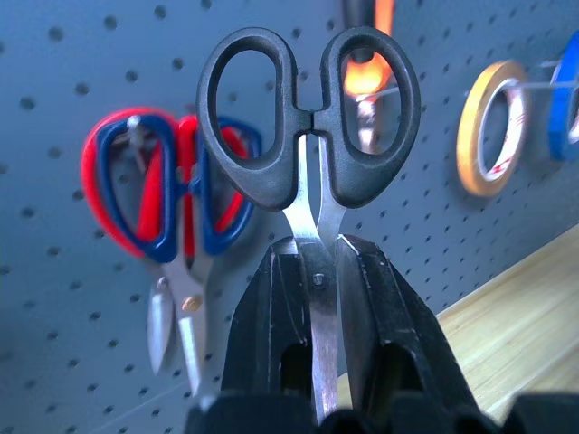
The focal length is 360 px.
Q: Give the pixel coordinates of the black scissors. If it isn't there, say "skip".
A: (x=309, y=127)
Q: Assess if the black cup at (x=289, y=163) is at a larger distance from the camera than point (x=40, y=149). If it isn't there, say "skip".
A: skip
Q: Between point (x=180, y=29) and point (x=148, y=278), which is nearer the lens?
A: Point (x=180, y=29).
